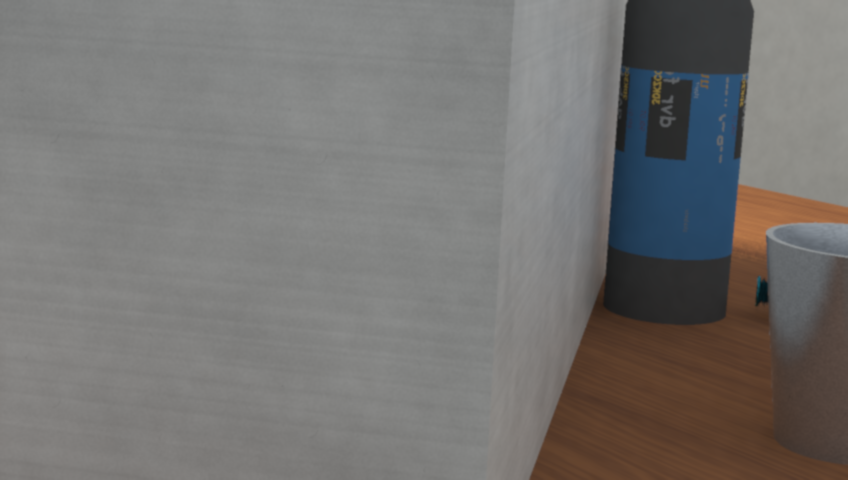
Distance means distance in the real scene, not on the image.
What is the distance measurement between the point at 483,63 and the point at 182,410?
0.154 m

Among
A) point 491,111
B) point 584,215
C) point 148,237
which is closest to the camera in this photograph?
point 491,111

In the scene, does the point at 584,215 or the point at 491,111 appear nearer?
the point at 491,111

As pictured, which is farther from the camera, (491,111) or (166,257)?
(166,257)

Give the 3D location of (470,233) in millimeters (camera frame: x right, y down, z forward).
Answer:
(14, -2, 438)

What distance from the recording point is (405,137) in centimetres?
43.7

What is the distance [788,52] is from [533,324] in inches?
183.29

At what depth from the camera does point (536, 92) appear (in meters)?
0.495

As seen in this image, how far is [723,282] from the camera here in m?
0.854

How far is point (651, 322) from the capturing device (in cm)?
84.6

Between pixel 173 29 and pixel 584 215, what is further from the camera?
pixel 584 215

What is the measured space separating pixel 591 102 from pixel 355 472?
32.5 centimetres

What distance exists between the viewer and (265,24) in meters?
0.439

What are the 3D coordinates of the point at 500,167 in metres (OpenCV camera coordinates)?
(0.023, -0.022, 0.432)

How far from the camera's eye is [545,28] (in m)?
0.504

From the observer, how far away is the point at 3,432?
0.485 m

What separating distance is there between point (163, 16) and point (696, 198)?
0.456 m

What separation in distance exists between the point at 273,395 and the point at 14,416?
0.094 m

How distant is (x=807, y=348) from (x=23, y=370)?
332 mm

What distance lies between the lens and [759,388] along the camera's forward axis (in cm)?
72.5

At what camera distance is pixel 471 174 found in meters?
0.435

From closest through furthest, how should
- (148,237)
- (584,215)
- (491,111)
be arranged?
(491,111) → (148,237) → (584,215)

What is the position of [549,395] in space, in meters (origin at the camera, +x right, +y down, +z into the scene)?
(0.057, 0.071, 0.642)
